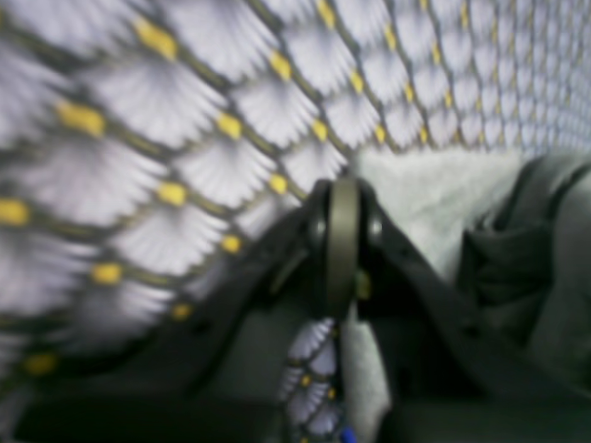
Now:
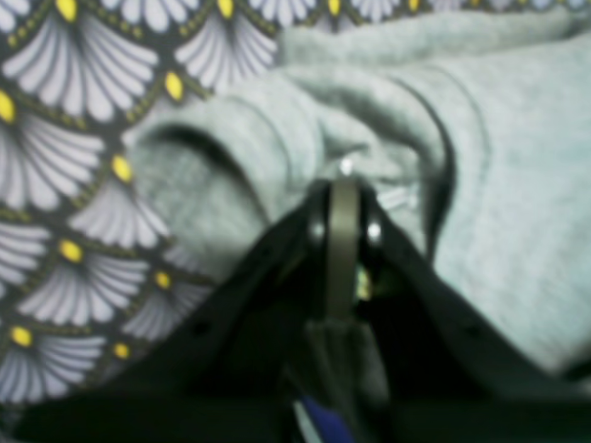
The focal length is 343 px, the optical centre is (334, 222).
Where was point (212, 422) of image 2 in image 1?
on the gripper
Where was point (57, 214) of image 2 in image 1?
[181, 278]
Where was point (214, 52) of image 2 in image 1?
[310, 158]
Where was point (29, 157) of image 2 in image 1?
[177, 229]
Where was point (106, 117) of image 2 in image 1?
[234, 201]
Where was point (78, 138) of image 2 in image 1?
[213, 216]
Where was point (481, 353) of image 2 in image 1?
on the gripper
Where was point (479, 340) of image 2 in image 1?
on the gripper
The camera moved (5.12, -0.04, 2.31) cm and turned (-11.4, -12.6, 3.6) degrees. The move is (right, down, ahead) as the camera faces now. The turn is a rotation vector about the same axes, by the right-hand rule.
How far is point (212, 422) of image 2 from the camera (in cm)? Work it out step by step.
Same point in image 1: it moves with the camera, so can't triangulate
Estimated depth ≈ 4.0 cm
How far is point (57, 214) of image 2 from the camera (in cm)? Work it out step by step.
Same point in image 1: (181, 278)
Lens distortion: small
Without the rotation = (181, 278) rotated by (11.4, 12.6, -3.6) degrees = (268, 214)
Disparity in x = 268 - 57 = 211 px
Pixels from centre = 268 - 334 = -66 px
Depth = (focal length · move right - pixels from centre · move ahead) / disparity = (343 · 5.12 - (-66) · 2.31) / 211 = (1756.16 - (-152.46)) / 211 = 1908.62 / 211 = 9.0 cm
